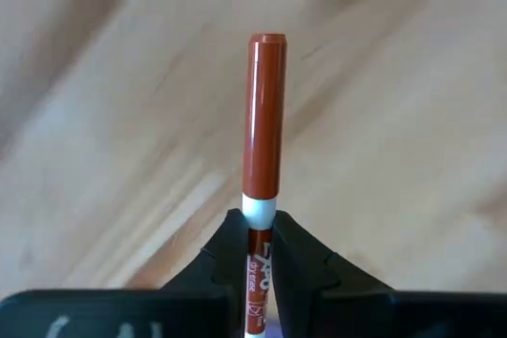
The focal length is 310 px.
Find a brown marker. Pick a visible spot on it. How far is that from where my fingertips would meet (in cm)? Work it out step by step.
Where the fingertips would meet: pixel (263, 228), depth ≈ 11.0 cm
Brown marker: pixel (266, 43), depth ≈ 7.8 cm
Ahead = object depth - fingertip depth = 7.8 - 11.0 = -3.2 cm
Right of the fingertips ≈ -0.2 cm
Down from the fingertips ≈ -5.2 cm
Total distance = √(ahead² + right² + down²) = √((-3.2)² + (-0.2)² + (-5.2)²) = 6.1 cm
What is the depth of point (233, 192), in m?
0.167
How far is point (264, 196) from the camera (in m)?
0.091
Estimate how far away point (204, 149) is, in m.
0.155
